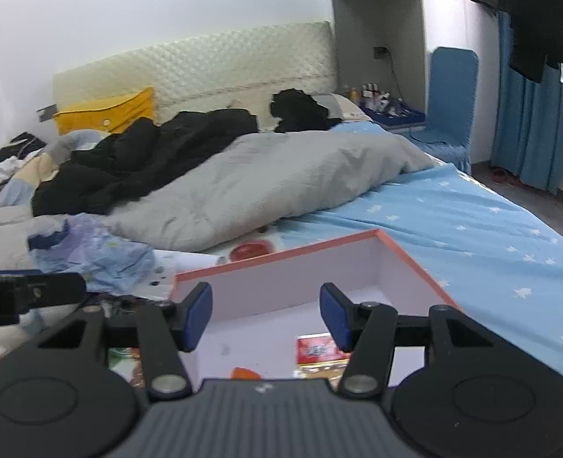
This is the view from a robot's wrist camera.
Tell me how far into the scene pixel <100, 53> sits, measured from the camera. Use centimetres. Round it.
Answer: That's 162 cm.
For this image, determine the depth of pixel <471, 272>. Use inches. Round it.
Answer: Its depth is about 22 in.
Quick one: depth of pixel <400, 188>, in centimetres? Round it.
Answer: Depth: 86 cm.
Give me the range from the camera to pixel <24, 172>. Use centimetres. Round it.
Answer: Pixel <24, 172> sits about 117 cm away.
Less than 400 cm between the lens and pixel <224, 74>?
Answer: Yes.
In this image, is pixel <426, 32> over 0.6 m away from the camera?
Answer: Yes.
